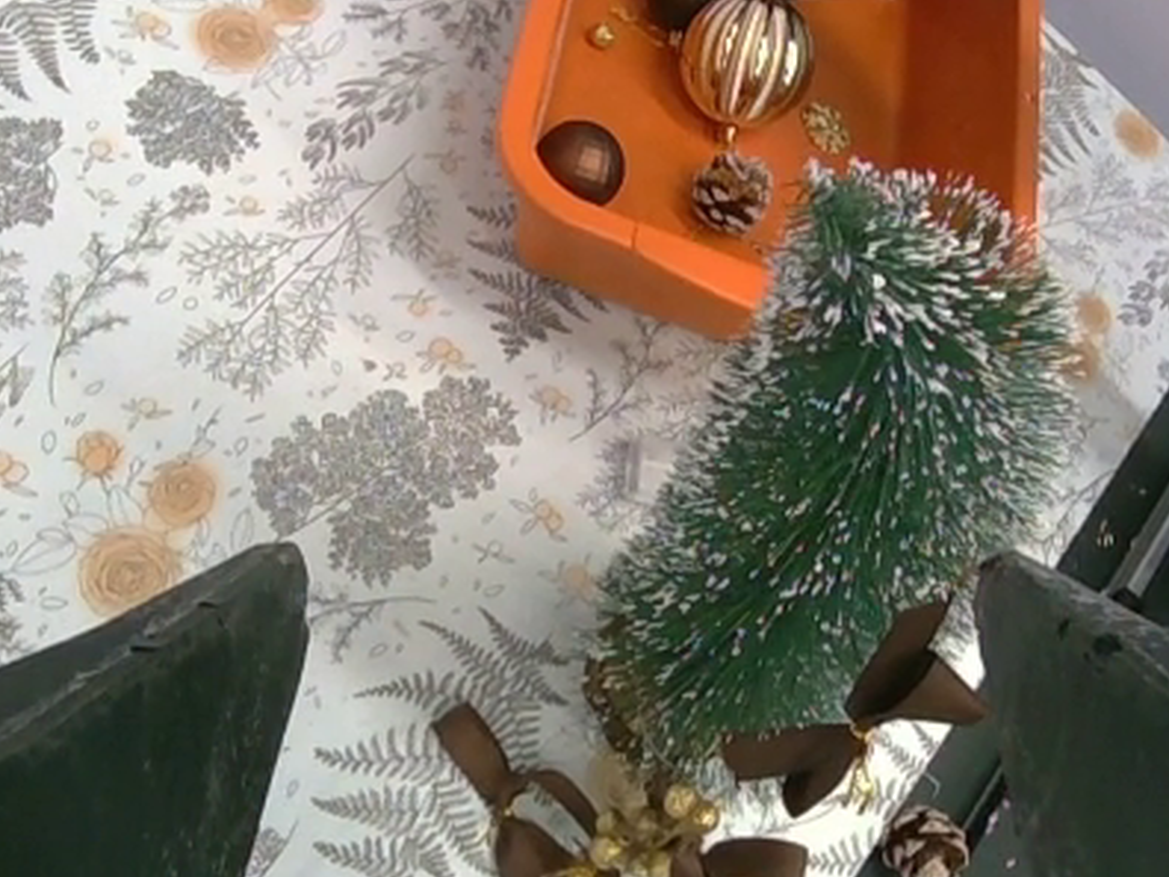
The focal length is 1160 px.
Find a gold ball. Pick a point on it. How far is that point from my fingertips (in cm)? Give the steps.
Where the fingertips would meet: at (632, 577), depth ≈ 14.9 cm
Gold ball: at (745, 48), depth ≈ 63.0 cm
Forward = object depth − fingertip depth = 63.0 − 14.9 = 48.1 cm
Right of the fingertips ≈ 5.5 cm
Down from the fingertips ≈ -22.7 cm
Distance = √(forward² + right² + down²) = √(48.1² + 5.5² + (-22.7)²) = 53.5 cm
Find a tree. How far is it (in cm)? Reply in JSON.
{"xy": [884, 444], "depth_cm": 24.8}
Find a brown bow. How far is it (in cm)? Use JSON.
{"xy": [901, 683], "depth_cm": 31.0}
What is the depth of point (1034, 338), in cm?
23.2
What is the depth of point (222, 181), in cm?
56.5
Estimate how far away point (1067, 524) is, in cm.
68.0
